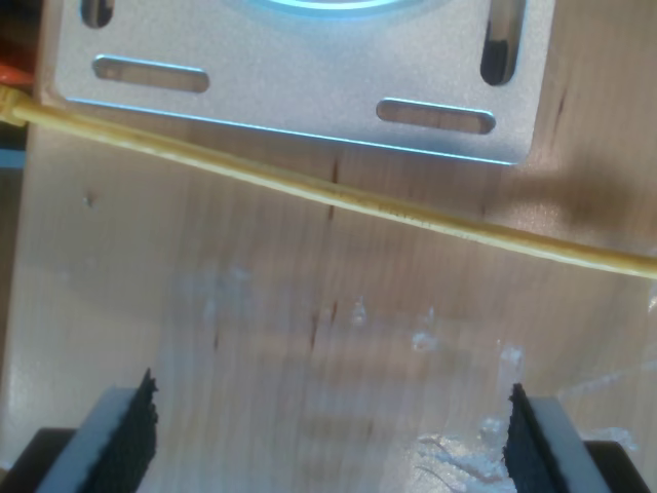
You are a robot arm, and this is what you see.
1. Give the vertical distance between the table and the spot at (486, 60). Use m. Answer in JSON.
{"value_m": 0.000}
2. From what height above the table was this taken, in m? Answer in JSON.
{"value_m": 0.169}
